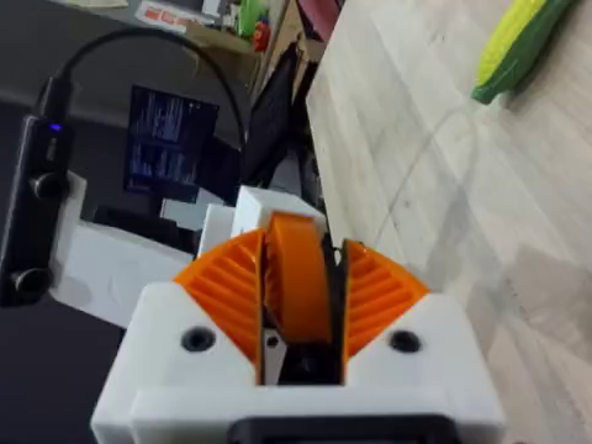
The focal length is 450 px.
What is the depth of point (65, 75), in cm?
29.1
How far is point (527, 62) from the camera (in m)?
0.30
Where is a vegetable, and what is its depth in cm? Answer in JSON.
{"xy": [519, 43], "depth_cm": 29.3}
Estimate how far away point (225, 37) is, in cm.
256.1
